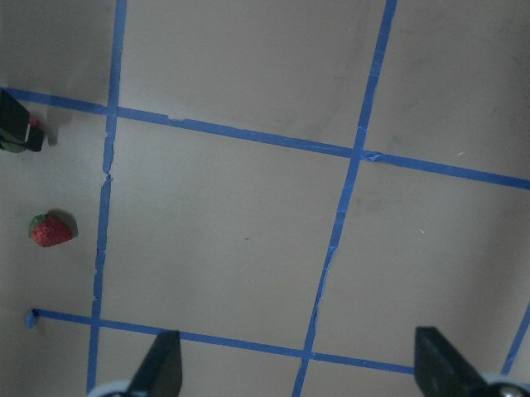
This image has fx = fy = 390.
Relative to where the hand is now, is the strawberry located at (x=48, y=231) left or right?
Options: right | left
left

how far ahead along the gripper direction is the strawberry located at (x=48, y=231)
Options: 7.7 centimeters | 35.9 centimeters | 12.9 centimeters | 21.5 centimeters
21.5 centimeters

